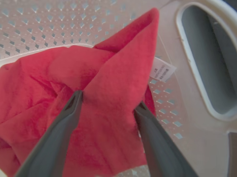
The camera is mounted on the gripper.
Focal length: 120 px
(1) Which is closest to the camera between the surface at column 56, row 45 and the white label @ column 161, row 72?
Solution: white label @ column 161, row 72
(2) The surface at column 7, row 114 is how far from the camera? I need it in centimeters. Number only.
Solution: 13.4
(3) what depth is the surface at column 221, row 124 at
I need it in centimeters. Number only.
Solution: 10.0
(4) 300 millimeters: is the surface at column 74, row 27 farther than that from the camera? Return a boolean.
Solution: false
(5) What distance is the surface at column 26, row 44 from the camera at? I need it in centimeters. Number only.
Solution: 14.3
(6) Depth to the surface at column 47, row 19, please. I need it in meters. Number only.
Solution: 0.121
